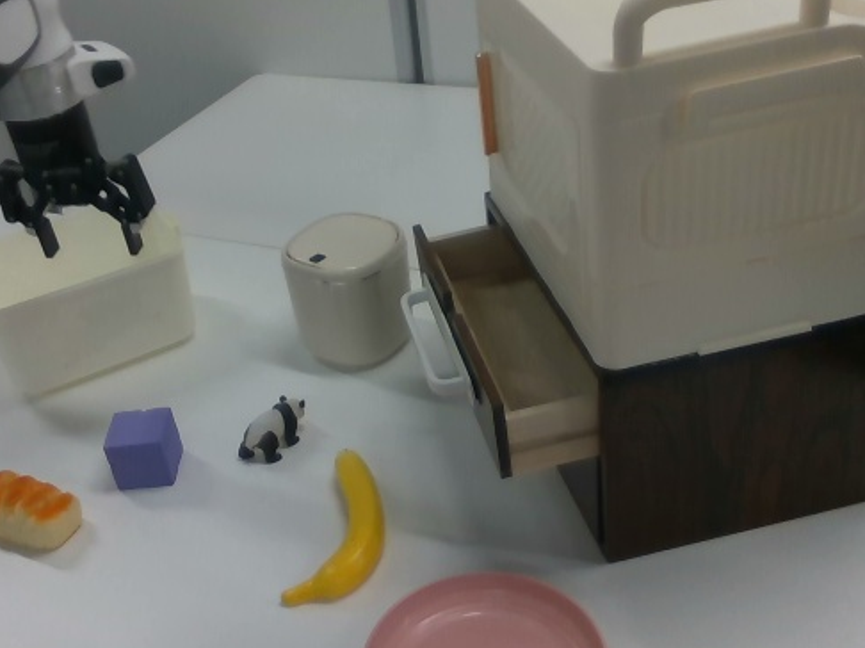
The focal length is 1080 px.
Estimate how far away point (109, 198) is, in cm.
106.4
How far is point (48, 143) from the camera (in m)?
1.00
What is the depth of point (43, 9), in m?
0.94
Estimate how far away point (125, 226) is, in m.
1.08
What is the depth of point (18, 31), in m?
0.89
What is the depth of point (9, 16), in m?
0.88
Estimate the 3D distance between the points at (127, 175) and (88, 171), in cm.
4.0
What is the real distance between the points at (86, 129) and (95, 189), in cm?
6.2
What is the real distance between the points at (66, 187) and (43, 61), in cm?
14.2
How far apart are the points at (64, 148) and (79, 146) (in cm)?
1.4
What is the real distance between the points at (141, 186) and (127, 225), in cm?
4.5
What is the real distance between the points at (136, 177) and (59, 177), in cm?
7.3
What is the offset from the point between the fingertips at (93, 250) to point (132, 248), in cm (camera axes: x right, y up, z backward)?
4.6, 0.0, 2.3
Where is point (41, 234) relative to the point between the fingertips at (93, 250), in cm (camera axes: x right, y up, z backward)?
-4.8, 1.5, 1.6
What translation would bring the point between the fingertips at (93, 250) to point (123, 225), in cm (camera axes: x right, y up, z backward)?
4.0, 2.2, 3.8
